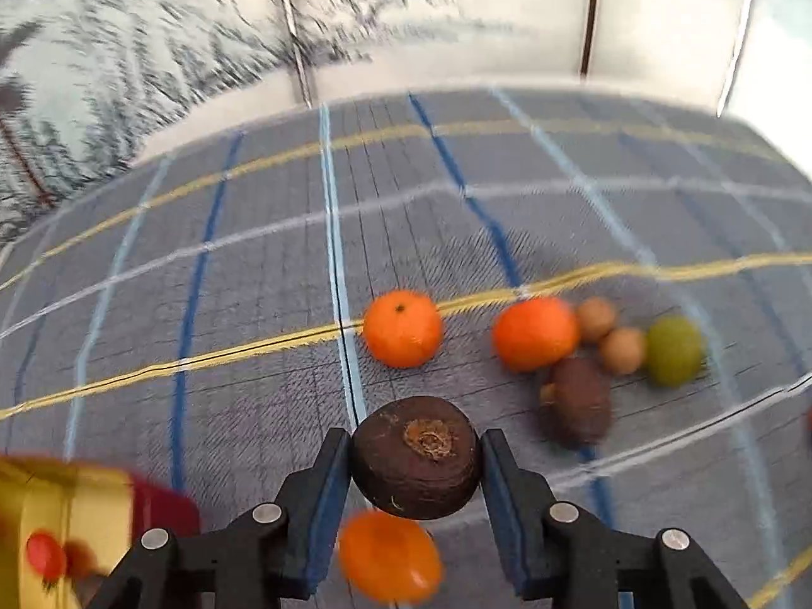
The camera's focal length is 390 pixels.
**Scanning the image like a line of Arabic text, which would you come to first, the orange at pixel (403, 326) or the green fruit at pixel (676, 349)?**
the green fruit

**In image terms, which way, right or left, should the gripper shift to go from the orange at pixel (403, 326) over to the green fruit at pixel (676, 349)?**
right

